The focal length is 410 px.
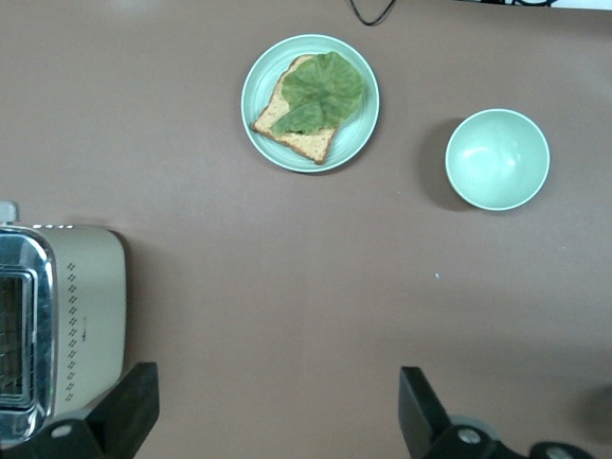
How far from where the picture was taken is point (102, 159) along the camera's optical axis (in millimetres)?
639

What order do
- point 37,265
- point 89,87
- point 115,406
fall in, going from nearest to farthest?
point 115,406 → point 37,265 → point 89,87

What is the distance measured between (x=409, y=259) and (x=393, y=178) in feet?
0.396

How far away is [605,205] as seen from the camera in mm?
583

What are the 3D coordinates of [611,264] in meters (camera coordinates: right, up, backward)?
(0.437, -0.050, -0.582)

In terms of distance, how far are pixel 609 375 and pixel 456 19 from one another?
22.02 inches

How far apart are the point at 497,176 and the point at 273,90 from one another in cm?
34.4

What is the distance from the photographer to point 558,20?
1.936ft

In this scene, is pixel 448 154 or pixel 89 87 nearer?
pixel 448 154

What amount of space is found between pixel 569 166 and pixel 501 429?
0.393 metres

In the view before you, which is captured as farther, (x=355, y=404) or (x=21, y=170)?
(x=21, y=170)

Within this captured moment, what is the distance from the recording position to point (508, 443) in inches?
23.25

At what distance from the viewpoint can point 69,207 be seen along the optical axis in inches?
25.28

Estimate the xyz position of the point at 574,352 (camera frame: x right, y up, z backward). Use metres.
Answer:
(0.387, -0.177, -0.585)

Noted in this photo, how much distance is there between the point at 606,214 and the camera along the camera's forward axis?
0.583 meters

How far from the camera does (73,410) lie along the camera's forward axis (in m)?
0.510

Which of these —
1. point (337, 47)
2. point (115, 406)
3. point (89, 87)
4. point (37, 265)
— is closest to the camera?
point (115, 406)

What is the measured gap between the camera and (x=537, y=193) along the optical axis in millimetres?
590

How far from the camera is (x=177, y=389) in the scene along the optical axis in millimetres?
629

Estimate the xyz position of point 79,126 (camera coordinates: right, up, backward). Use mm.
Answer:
(-356, 162, -641)

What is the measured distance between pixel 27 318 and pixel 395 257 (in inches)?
18.74

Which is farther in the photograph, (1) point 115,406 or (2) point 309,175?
(2) point 309,175

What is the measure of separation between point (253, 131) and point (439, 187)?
0.285m
